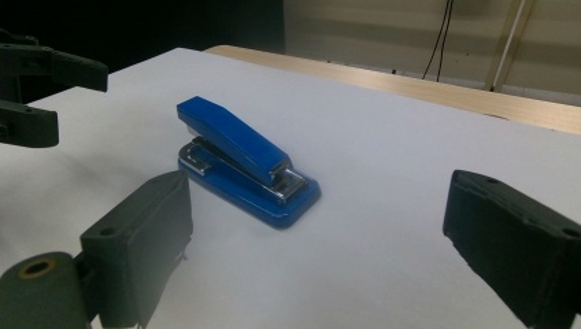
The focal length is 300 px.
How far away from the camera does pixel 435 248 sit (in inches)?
7.21

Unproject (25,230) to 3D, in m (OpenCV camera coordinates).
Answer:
(-0.207, 0.052, 0.231)

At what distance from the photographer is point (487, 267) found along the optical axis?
80mm

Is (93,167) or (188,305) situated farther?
(93,167)

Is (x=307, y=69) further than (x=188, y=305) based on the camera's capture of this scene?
Yes

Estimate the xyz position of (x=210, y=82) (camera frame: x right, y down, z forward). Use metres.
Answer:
(-0.114, -0.119, 0.429)

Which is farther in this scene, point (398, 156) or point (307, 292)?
point (398, 156)

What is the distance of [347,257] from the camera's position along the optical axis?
0.18 m

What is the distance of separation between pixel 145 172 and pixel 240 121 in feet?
0.37

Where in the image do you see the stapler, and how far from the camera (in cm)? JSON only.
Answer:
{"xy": [240, 161], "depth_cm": 22.0}

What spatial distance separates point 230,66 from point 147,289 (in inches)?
17.74

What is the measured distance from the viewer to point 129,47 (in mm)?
800

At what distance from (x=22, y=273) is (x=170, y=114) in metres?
0.33

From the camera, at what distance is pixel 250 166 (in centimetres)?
21.5

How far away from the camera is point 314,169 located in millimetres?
255

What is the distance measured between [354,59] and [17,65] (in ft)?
4.86

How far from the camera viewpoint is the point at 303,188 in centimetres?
21.9

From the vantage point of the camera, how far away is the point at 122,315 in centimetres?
6.3
